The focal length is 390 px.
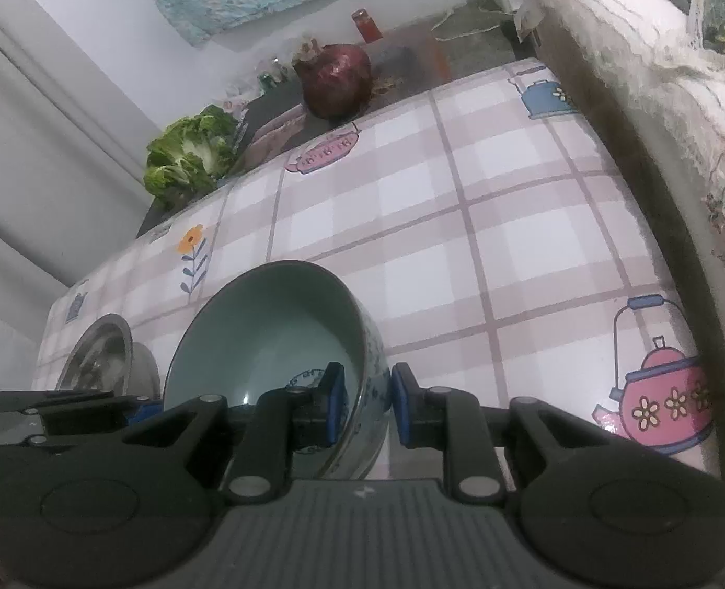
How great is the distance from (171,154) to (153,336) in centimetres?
33.4

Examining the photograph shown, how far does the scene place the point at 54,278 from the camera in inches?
44.14

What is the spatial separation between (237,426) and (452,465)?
0.053 meters

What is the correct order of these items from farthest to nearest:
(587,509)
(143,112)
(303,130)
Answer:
(143,112)
(303,130)
(587,509)

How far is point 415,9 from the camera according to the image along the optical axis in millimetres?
1442

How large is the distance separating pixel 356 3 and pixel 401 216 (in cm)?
175.4

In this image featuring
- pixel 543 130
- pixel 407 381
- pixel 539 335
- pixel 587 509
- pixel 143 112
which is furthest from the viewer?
pixel 143 112

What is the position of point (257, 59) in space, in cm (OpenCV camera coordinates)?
(-54.2, -120.0, 168.8)

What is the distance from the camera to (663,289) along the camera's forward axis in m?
0.150

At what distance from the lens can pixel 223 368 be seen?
18.6cm

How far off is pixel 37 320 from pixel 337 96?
1369mm

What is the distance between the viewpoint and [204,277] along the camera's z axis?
321 millimetres

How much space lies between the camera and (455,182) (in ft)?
0.777

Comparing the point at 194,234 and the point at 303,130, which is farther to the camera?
the point at 303,130

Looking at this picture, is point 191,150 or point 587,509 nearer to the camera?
point 587,509

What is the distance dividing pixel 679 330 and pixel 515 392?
8.9 centimetres

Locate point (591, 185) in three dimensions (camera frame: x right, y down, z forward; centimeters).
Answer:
(13.2, -6.2, 19.1)

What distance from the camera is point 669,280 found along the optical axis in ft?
0.496

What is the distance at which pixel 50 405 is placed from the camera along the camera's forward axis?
5.77 inches

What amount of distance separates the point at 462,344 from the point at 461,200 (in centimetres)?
9.3

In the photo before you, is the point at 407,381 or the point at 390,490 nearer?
the point at 390,490

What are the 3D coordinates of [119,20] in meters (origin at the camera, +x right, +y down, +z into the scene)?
(-1.112, -1.229, 1.177)

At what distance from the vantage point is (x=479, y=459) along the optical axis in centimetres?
6.5
